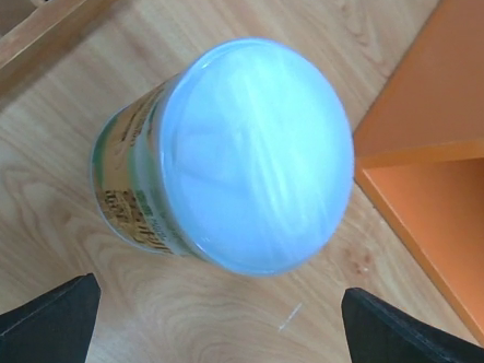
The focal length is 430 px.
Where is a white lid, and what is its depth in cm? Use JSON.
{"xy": [256, 136], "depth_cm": 12.8}
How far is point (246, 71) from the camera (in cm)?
12.7
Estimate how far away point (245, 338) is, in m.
0.240
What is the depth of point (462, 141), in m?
0.198
